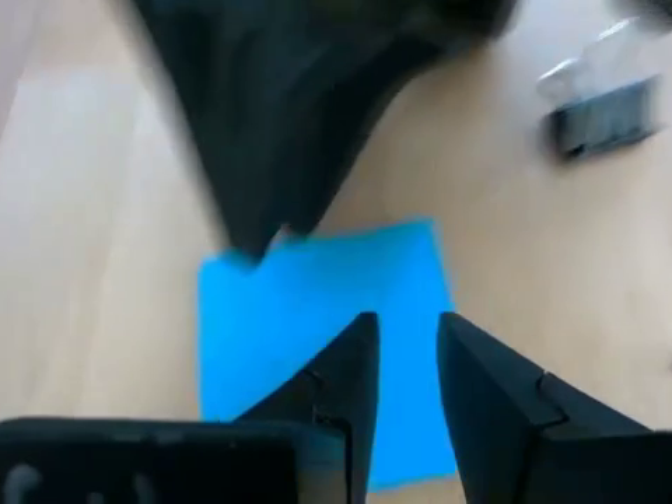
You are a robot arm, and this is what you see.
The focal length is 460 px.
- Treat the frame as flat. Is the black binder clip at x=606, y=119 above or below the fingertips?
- In the frame, the black binder clip at x=606, y=119 is above the fingertips.
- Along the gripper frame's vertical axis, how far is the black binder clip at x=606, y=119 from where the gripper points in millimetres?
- Estimate: 46 millimetres up.
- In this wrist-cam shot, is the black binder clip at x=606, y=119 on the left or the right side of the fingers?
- I'd say right.
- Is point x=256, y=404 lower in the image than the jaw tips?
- Yes.
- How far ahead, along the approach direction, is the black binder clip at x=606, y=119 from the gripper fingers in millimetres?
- Looks like 77 millimetres.
